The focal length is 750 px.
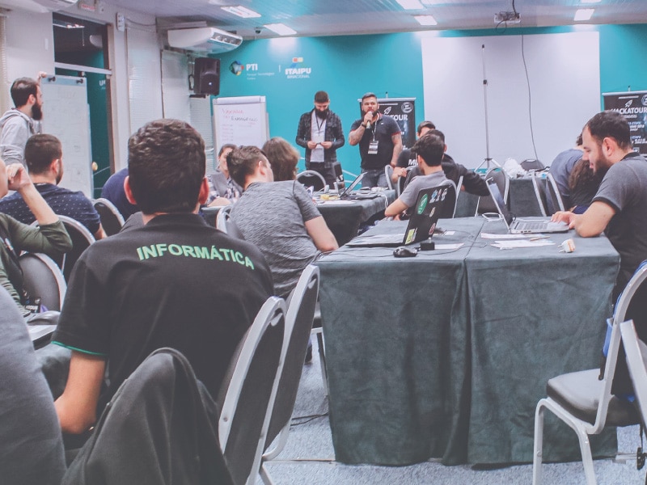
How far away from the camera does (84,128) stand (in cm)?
940

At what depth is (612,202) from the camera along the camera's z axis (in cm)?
292

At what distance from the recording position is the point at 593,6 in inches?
452

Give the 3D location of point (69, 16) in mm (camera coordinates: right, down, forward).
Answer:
(-3260, -2897, 9586)

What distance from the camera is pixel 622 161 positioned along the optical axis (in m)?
3.03

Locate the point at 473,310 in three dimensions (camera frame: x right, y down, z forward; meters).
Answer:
(0.51, 0.23, 2.55)

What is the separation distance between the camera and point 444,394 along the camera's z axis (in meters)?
2.69

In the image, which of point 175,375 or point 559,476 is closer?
point 175,375

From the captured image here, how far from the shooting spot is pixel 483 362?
102 inches

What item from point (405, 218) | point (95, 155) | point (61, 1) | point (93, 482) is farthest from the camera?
point (95, 155)

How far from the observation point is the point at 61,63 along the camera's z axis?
9469 mm

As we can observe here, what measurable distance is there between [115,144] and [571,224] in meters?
8.48

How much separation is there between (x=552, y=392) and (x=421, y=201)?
1.07m

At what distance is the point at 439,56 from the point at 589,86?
244 cm

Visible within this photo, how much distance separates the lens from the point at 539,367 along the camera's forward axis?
256cm

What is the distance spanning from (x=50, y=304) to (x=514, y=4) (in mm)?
10257

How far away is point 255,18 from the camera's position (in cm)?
1148

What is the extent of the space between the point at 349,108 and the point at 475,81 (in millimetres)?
2165

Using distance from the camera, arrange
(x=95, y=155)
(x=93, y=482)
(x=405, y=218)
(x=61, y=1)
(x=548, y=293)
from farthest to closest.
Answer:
(x=95, y=155)
(x=61, y=1)
(x=405, y=218)
(x=548, y=293)
(x=93, y=482)

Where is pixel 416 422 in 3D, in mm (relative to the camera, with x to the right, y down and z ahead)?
(337, 655, 2721)

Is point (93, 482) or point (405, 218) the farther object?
point (405, 218)

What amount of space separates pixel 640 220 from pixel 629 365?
147cm
